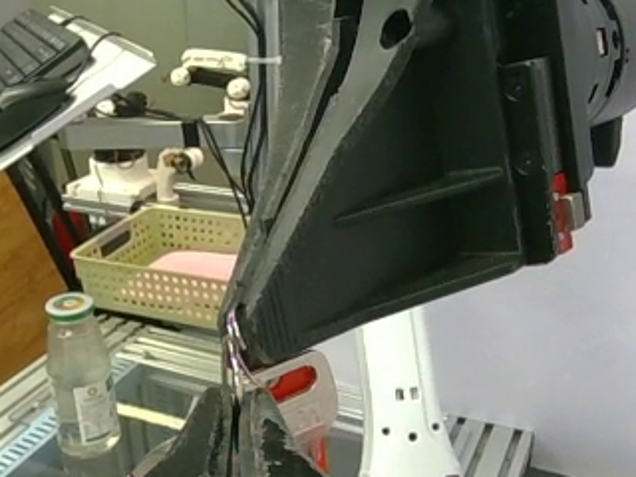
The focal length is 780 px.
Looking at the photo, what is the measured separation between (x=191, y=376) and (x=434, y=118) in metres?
0.782

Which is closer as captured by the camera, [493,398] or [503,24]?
[503,24]

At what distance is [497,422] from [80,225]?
1.132 meters

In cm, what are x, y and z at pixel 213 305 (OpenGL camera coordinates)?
(-13.6, -8.7, -100.3)

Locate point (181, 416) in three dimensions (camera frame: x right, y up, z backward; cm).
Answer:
(-15.6, -20.3, -86.7)

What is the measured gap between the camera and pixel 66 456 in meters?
0.778

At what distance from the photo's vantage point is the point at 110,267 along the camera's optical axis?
1057mm

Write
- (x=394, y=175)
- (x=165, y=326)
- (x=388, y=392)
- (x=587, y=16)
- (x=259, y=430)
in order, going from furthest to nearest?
(x=165, y=326) > (x=388, y=392) > (x=587, y=16) > (x=394, y=175) > (x=259, y=430)

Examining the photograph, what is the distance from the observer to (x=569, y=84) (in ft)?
0.646

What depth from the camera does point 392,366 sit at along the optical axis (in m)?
0.537

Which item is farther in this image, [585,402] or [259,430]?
[585,402]

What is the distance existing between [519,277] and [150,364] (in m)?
0.457

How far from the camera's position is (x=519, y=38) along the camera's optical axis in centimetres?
19.9

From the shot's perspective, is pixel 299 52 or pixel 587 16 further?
pixel 587 16

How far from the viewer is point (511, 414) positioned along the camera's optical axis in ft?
2.744

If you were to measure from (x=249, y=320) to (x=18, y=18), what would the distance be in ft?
2.977

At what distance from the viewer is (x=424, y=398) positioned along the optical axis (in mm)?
533

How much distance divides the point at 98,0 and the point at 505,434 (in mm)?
2209

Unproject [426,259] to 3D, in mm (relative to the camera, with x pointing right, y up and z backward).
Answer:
(26, -6, -196)

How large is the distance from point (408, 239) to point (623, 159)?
1.883ft

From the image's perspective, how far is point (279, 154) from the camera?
18.7 cm

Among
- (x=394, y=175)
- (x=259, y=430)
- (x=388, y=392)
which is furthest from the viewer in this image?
(x=388, y=392)

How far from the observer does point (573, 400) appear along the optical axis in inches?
31.59
